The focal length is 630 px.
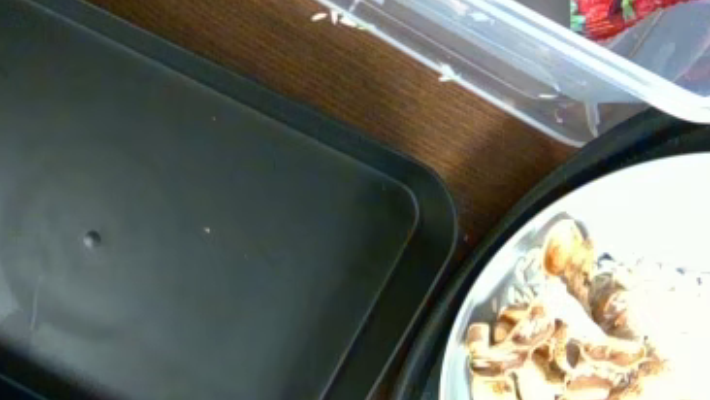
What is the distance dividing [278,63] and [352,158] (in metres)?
0.05

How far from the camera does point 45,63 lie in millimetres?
268

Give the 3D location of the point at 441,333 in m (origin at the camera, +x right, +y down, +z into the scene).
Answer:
(0.034, 0.054, 0.261)

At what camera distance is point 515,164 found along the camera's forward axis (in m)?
0.27

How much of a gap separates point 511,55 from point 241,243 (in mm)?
130

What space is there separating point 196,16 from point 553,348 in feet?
0.65

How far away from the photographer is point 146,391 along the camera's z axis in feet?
0.91

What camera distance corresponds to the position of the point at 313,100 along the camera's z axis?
0.891 ft

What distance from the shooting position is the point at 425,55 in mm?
268

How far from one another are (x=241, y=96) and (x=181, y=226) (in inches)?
2.45

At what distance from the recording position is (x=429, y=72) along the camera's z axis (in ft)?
0.88

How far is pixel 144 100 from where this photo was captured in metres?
0.27

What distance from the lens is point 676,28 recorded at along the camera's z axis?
9.31 inches

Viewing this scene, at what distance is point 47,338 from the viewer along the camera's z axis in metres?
0.28

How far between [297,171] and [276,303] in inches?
2.30

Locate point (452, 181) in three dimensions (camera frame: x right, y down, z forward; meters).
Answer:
(0.039, -0.007, 0.273)

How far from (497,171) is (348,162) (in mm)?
61

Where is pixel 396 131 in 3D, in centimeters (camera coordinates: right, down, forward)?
(1.6, -2.8, 27.2)
